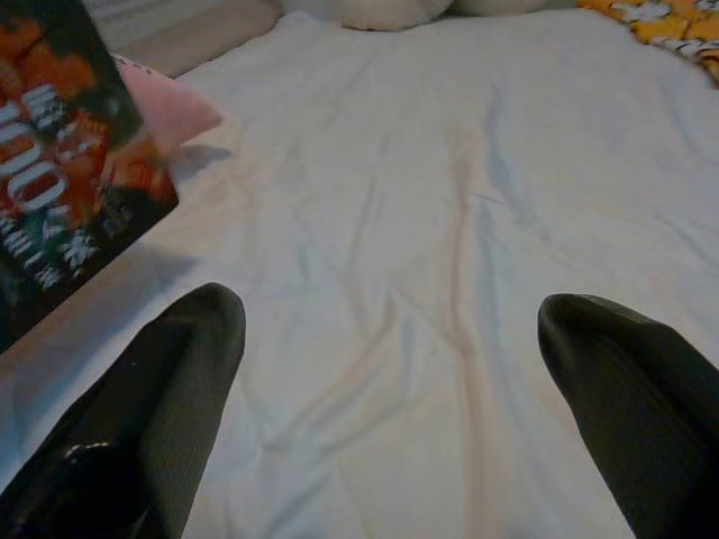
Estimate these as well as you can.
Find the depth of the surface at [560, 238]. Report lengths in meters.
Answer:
0.313 m
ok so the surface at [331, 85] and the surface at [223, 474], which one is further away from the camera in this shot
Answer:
The surface at [331, 85]
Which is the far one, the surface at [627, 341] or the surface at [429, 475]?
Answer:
The surface at [429, 475]
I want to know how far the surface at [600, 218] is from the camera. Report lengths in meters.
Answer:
0.330 m
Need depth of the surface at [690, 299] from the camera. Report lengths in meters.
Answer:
0.260 m
